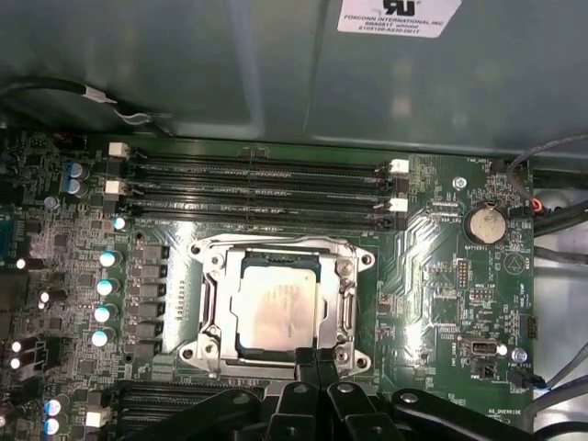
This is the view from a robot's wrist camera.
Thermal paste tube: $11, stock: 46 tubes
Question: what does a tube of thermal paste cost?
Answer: A tube of thermal paste costs $11.

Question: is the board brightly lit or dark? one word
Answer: Bright

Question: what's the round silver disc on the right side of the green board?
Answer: It's a coin cell battery.

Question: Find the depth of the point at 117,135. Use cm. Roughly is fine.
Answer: 20 cm

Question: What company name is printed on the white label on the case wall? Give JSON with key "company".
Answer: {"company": "Foxconn International, Inc"}

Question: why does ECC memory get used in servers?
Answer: It can detect and correct small memory errors, which helps prevent crashes and data corruption.

